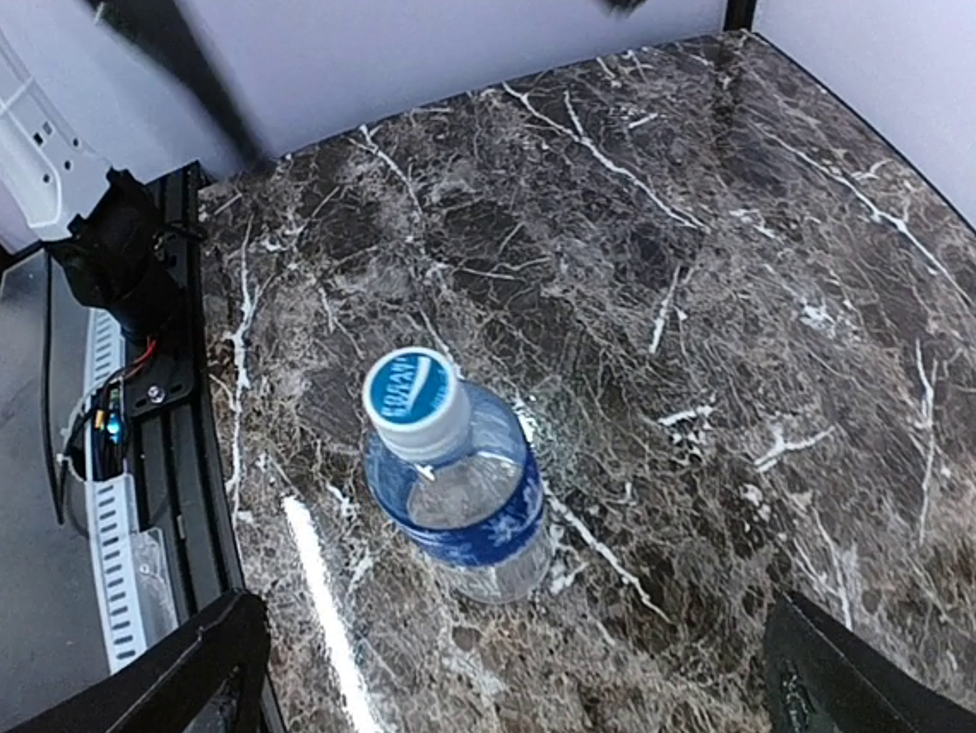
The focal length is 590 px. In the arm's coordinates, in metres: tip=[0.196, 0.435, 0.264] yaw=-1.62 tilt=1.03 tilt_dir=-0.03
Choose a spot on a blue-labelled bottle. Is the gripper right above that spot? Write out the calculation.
Blue-labelled bottle: pixel (451, 463)
Spot straight below the gripper: (535, 665)
Gap right in the picture ≈ -0.024 m
Gap up in the picture ≈ 0.062 m
Picture right, in the arm's axes = (cos(yaw), sin(yaw)) = (cos(-1.62), sin(-1.62)) = (-0.049, -0.999)
Picture up, in the arm's axes = (-sin(yaw), cos(yaw)) = (0.999, -0.049)
Move = gap right * picture right + gap up * picture up = -0.024 * (-0.049, -0.999) + 0.062 * (0.999, -0.049) = (0.063, 0.021) m
Target = tip + move = (0.196, 0.435) + (0.063, 0.021) = (0.259, 0.456) m
Length of the move = sqrt(0.063^2 + 0.021^2) = 0.066 m
Lined up (within 0.02 m)? 0.066 >= 0.02, so no
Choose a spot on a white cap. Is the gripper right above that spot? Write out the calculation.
White cap: pixel (413, 394)
Spot straight below the gripper: (535, 665)
Gap right in the picture ≈ -0.032 m
Gap up in the picture ≈ 0.073 m
Picture right, in the arm's axes = (cos(yaw), sin(yaw)) = (cos(-1.62), sin(-1.62)) = (-0.049, -0.999)
Picture up, in the arm's axes = (-sin(yaw), cos(yaw)) = (0.999, -0.049)
Move = gap right * picture right + gap up * picture up = -0.032 * (-0.049, -0.999) + 0.073 * (0.999, -0.049) = (0.074, 0.028) m
Target = tip + move = (0.196, 0.435) + (0.074, 0.028) = (0.270, 0.463) m
Length of the move = sqrt(0.074^2 + 0.028^2) = 0.079 m
Lined up (within 0.02 m)? 0.079 >= 0.02, so no
